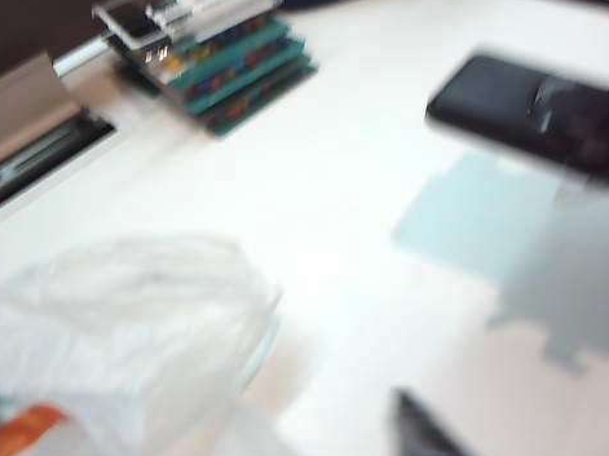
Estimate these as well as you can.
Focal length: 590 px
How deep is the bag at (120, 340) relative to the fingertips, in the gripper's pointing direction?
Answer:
20.0 cm.
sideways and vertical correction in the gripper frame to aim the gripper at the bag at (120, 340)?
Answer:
Shift 7.0 cm to the left and 18.6 cm down.
